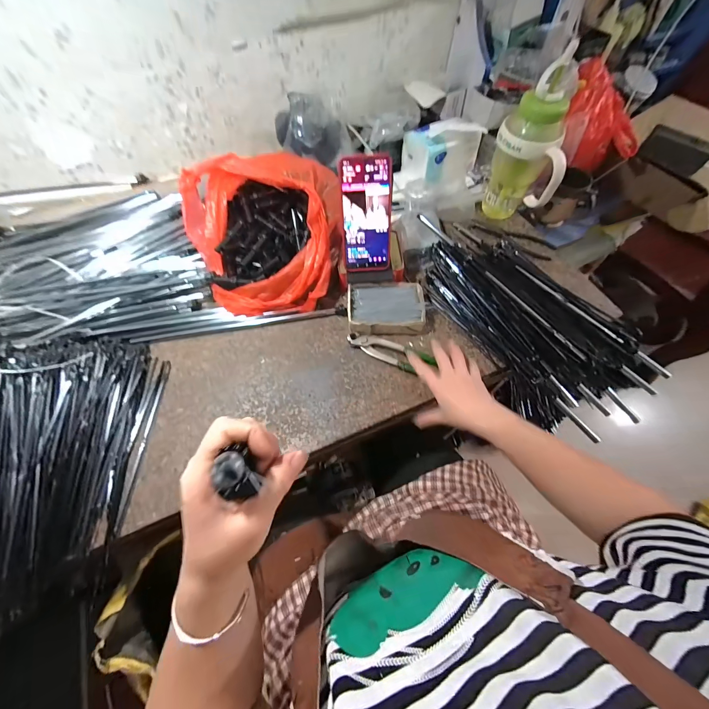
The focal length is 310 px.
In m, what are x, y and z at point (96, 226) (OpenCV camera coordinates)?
(-0.515, -0.255, 0.615)

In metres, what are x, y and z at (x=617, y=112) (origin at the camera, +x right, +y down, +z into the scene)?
(0.560, -0.516, 0.657)

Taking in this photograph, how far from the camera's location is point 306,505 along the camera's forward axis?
743 mm

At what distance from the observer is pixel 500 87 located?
634 mm

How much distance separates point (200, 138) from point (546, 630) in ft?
2.862

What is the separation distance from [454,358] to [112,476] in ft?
1.698

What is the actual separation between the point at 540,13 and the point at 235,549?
102.0 cm

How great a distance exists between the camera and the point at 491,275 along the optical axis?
523mm

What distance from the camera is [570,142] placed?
2.179 ft

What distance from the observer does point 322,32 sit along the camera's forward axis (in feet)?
1.916

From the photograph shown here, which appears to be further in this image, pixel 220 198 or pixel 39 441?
pixel 220 198

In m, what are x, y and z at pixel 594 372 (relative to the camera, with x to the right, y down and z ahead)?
(0.377, 0.029, 0.485)

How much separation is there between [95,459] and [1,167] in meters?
0.560

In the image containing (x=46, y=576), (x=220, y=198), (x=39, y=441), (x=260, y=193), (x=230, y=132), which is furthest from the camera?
(x=230, y=132)

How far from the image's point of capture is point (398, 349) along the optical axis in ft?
1.680

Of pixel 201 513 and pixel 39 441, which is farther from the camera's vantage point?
pixel 39 441

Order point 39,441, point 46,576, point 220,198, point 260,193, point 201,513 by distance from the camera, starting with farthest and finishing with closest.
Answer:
point 260,193 → point 220,198 → point 39,441 → point 46,576 → point 201,513

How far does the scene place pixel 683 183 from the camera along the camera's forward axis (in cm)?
67.8

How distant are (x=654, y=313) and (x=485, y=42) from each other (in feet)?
3.738

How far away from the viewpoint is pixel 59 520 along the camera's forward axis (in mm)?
388

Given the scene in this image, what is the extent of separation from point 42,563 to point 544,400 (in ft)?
2.249

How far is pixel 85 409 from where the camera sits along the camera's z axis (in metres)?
0.436

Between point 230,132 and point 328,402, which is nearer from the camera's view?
point 328,402
